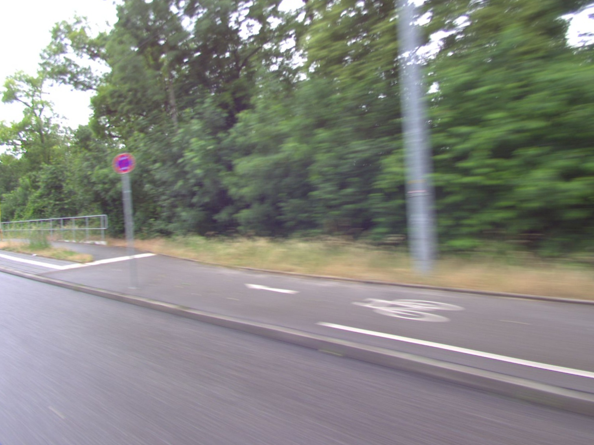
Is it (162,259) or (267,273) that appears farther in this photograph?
(162,259)

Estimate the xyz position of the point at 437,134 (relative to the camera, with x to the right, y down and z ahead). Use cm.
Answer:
(283, -172, 810)

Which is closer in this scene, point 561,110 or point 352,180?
point 561,110

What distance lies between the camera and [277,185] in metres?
13.0

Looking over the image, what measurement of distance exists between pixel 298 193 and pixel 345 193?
3121mm

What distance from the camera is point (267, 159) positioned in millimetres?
11526

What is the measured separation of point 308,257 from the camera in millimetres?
9120

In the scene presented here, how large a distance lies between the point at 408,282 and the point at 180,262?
7.24 m

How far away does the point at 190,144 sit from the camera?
1521 centimetres

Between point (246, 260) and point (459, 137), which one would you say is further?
point (246, 260)

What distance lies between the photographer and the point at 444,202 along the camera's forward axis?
27.5ft

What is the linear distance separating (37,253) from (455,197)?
1654 cm

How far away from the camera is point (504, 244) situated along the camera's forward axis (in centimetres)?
796

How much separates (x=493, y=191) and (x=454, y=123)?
165 centimetres

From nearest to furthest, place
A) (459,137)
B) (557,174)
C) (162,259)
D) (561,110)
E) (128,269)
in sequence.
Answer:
(557,174) → (561,110) → (459,137) → (128,269) → (162,259)

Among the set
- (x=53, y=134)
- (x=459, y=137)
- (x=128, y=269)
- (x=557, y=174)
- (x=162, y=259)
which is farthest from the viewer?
(x=53, y=134)

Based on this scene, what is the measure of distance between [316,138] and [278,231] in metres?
4.32

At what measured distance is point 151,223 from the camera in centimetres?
1823

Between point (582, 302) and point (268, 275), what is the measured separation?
5.62m

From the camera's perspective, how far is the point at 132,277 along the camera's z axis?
9.71 m

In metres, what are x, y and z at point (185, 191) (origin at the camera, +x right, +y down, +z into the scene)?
(-4.30, -1.15, 14.87)

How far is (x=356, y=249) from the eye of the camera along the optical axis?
9434mm

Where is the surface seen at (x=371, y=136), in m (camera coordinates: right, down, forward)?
(1.97, -2.23, 10.54)
